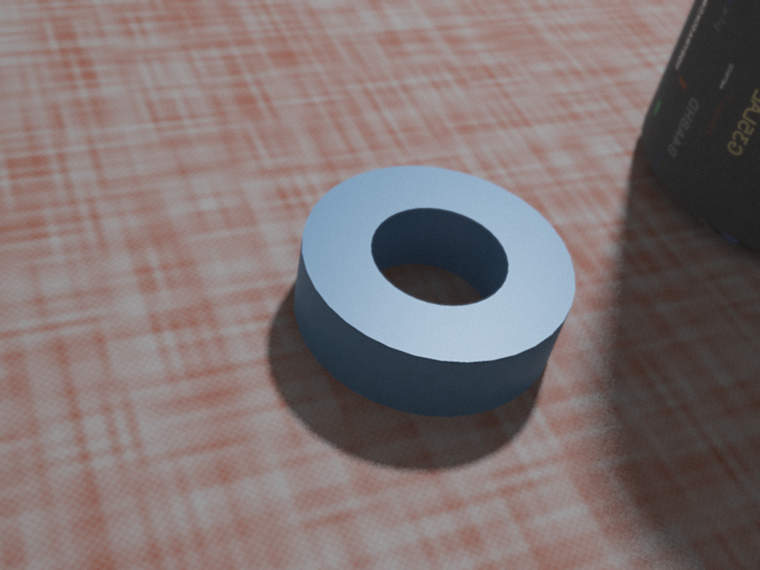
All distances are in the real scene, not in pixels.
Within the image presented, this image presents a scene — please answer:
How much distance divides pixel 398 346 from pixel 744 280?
0.371 feet

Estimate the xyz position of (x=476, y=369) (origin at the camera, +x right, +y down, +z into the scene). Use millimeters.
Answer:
(20, 18, 204)

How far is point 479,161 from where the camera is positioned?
0.922 feet

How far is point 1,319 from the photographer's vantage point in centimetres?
21.4

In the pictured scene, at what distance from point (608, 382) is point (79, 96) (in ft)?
0.54

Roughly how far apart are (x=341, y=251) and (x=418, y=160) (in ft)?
0.22

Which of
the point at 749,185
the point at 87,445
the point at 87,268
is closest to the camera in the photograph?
the point at 87,445

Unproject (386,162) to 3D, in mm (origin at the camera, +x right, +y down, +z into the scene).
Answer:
(2, -34, 274)

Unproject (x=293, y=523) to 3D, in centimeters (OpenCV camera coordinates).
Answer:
(-1.7, 4.7, 19.1)

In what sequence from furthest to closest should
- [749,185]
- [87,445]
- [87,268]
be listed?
[749,185] > [87,268] > [87,445]

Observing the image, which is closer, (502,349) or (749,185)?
(502,349)

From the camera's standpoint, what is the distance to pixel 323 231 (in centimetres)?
22.2

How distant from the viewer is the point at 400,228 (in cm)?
23.6

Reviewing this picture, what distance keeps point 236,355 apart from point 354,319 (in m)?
0.03

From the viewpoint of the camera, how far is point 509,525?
0.20 meters

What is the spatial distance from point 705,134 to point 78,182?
6.44 inches

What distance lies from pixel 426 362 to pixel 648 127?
4.94 inches

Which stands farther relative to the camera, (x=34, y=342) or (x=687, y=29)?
(x=687, y=29)

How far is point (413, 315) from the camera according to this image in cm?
20.8

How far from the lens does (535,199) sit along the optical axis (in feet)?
0.90

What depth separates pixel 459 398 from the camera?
210 millimetres

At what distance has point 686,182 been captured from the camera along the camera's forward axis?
0.27m
